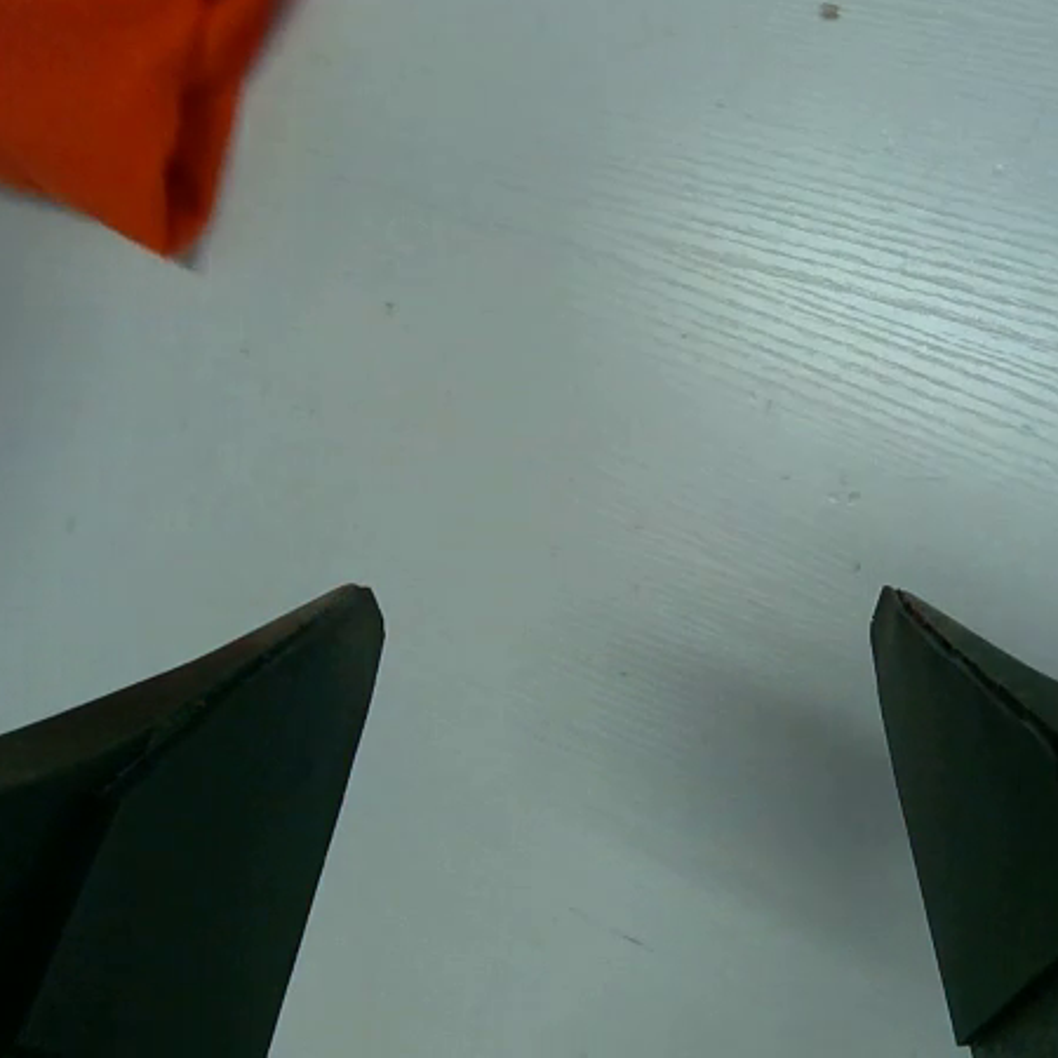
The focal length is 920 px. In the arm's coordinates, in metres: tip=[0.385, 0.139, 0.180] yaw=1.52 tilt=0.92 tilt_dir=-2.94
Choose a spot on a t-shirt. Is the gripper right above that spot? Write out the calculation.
T-shirt: pixel (102, 50)
Where the gripper would land: (800, 554)
Offset right in the picture ≈ -0.264 m
Offset up in the picture ≈ 0.189 m
Picture right, in the arm's axes = (cos(yaw), sin(yaw)) = (cos(1.52), sin(1.52)) = (0.051, 0.999)
Picture up, in the arm's axes = (-sin(yaw), cos(yaw)) = (-0.999, 0.051)
Move = offset right × picture right + offset up × picture up = -0.264 × (0.051, 0.999) + 0.189 × (-0.999, 0.051) = (-0.202, -0.254) m
Target = tip + move = (0.385, 0.139) + (-0.202, -0.254) = (0.183, -0.115) m
Distance to move = √((-0.202)² + (-0.254)²) = 0.325 m
Lined up (within 0.02 m)? 0.325 ≥ 0.02, so no
